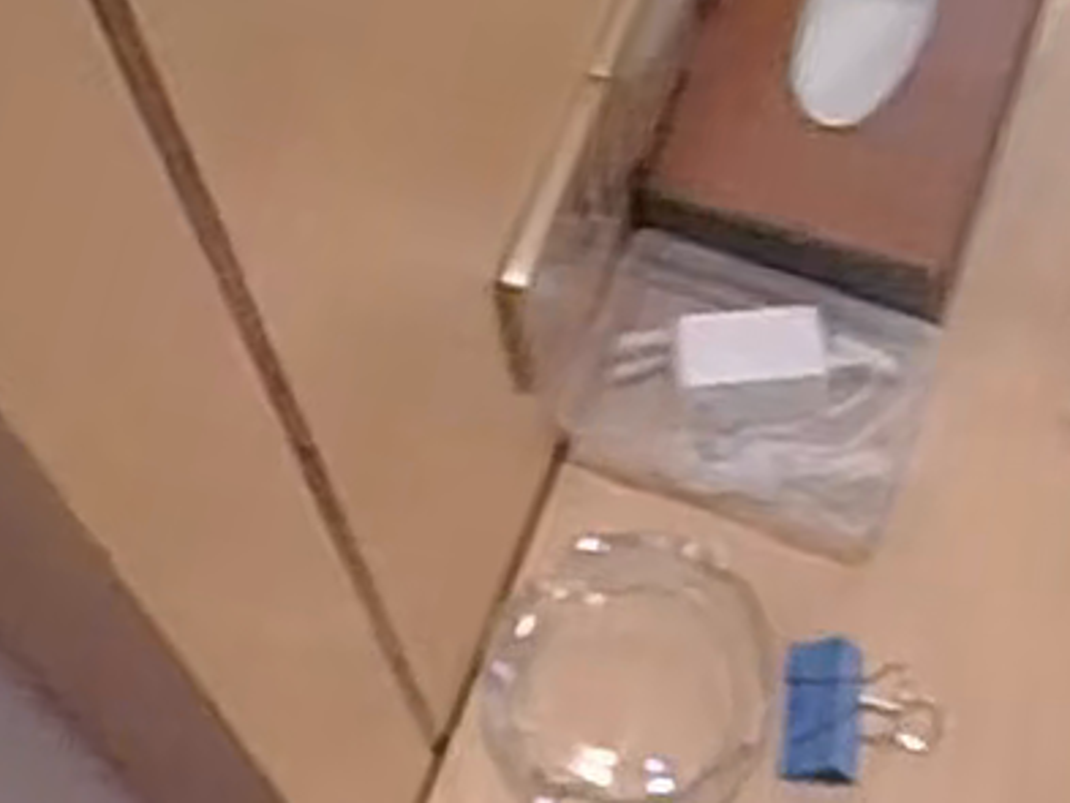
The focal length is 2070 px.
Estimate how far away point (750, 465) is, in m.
0.766
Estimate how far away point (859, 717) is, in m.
0.727
